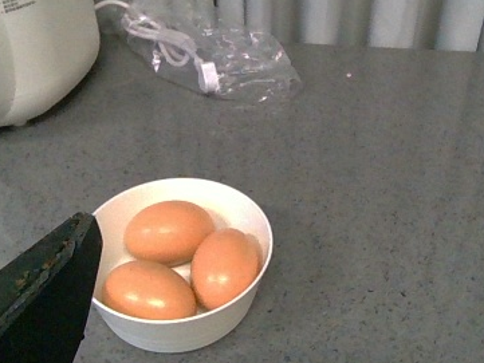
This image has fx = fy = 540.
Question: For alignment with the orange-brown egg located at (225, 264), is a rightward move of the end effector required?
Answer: nope

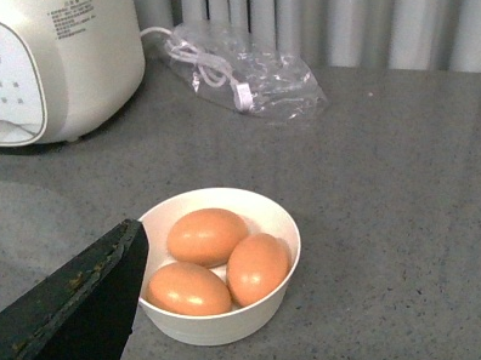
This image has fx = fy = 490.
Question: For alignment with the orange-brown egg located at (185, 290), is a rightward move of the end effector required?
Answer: nope

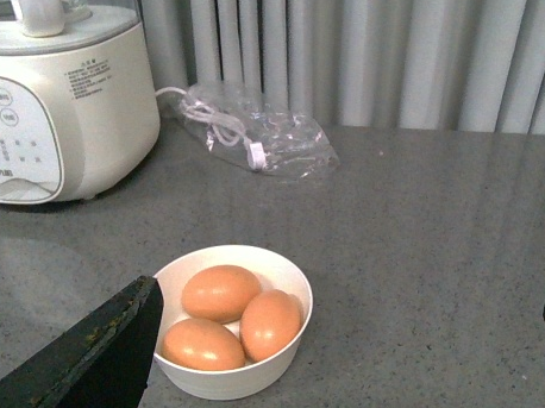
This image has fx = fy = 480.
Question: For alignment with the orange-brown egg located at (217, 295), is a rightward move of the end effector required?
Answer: nope

